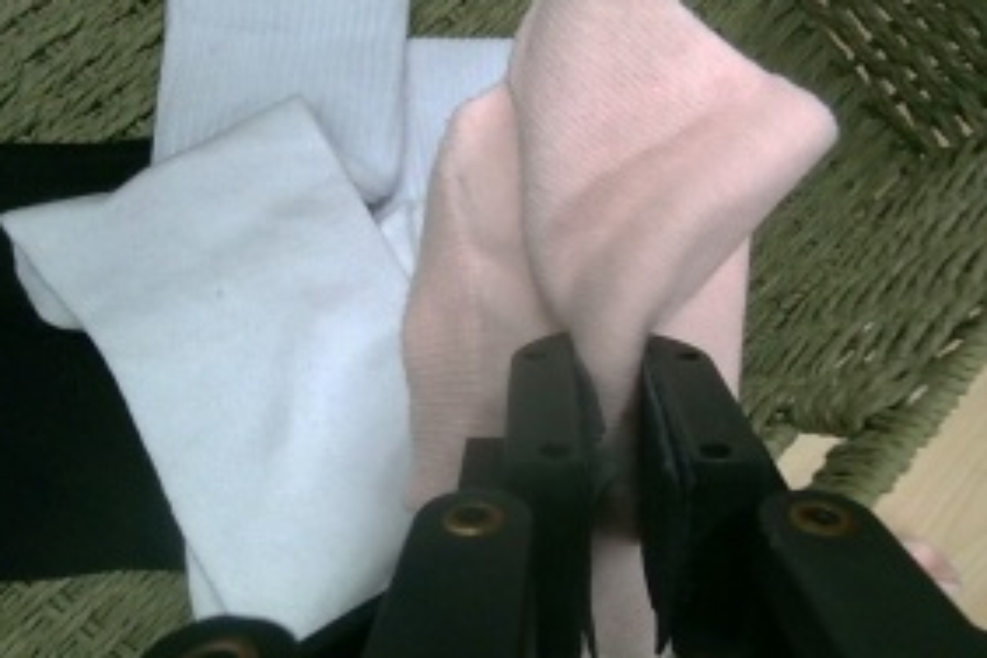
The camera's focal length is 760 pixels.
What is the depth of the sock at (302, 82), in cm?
21.8
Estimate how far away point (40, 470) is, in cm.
19.8
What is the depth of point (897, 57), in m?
0.268
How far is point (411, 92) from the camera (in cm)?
23.5
